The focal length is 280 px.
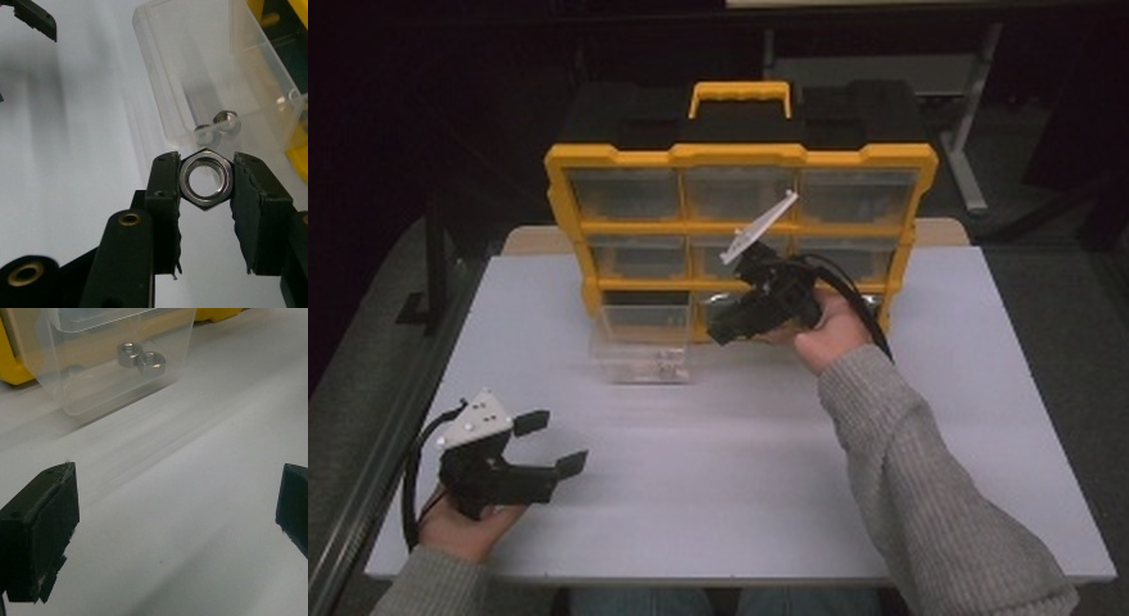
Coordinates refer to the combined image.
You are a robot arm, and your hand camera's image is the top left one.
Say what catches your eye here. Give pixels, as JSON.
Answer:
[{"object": "clear drawer", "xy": [221, 77]}]

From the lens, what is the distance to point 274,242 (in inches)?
2.87

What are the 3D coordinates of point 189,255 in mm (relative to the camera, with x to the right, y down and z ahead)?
(29, 83, 226)

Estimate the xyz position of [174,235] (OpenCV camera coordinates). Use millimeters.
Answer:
(6, 23, 77)

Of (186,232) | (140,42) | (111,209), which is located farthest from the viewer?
(111,209)

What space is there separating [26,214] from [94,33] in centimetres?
23.2

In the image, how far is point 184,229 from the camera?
236mm

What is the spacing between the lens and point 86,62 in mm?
344

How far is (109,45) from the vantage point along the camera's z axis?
0.35m

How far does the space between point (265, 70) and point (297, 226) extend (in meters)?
0.17

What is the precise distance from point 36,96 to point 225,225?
25.7cm

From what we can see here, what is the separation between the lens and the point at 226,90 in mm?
281

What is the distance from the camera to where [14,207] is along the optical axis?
283mm

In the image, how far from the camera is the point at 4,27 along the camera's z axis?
1.325ft

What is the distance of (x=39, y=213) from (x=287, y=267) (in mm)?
250

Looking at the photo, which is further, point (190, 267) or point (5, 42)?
point (5, 42)

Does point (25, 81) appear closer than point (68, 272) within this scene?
No

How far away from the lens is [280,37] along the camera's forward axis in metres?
0.27
